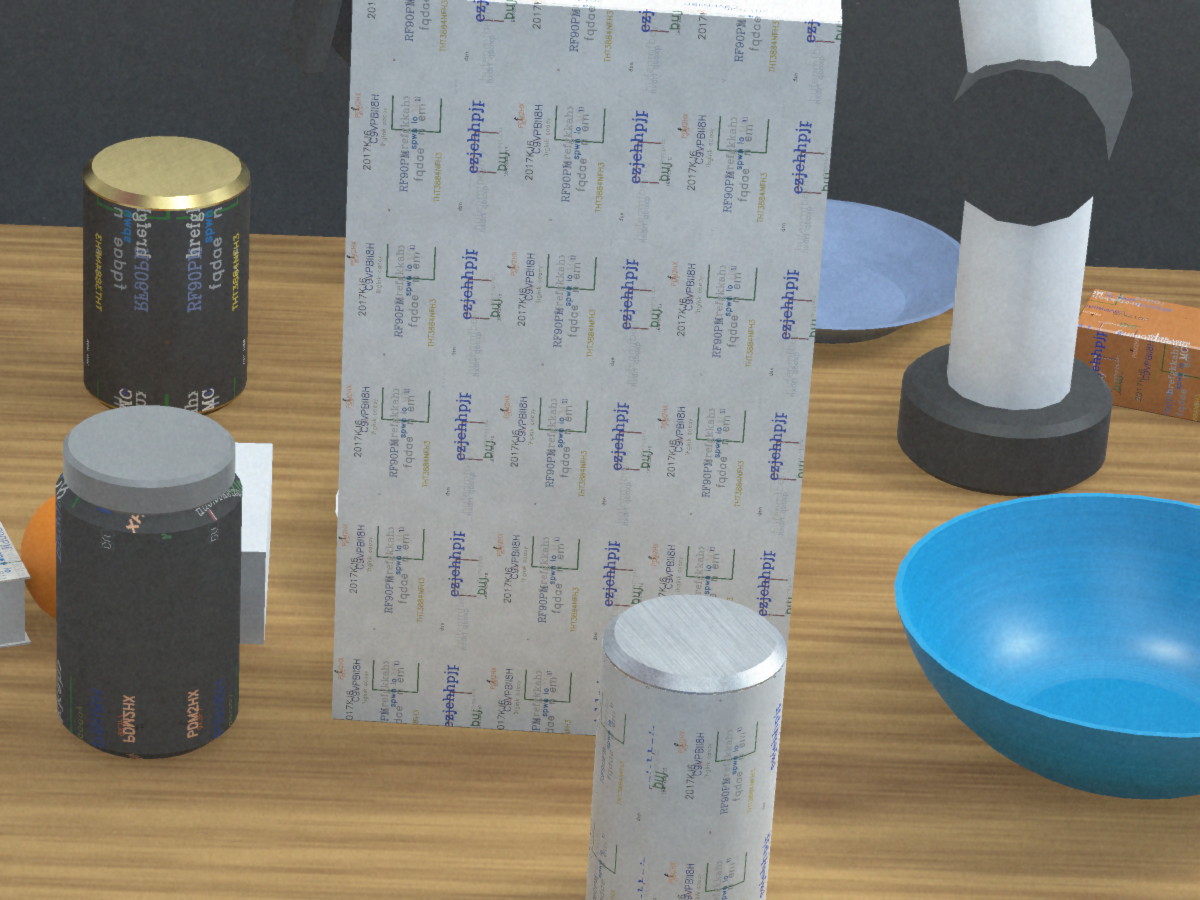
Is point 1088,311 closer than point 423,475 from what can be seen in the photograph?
No

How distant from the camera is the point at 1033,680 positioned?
171.0 centimetres

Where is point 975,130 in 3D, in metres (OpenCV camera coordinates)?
(0.160, -0.136, 1.792)

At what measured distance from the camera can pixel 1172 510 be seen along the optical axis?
1737 mm

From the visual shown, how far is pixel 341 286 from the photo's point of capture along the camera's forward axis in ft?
6.61

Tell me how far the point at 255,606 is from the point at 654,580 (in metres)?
0.18

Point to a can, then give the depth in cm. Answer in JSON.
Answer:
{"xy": [685, 752], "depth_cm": 148.0}

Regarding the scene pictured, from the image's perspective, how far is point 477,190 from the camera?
5.102 feet

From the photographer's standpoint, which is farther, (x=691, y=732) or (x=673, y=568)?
(x=673, y=568)

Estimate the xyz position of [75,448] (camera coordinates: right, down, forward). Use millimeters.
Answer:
(-199, -1, 1592)

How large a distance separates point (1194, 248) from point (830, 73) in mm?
705

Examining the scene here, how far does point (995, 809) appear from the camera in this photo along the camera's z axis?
1632mm

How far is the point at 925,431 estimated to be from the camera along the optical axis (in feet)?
6.12

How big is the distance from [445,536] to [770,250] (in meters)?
0.17

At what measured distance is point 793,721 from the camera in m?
1.68

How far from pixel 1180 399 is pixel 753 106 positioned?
1.517 feet

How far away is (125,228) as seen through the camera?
1.84 meters
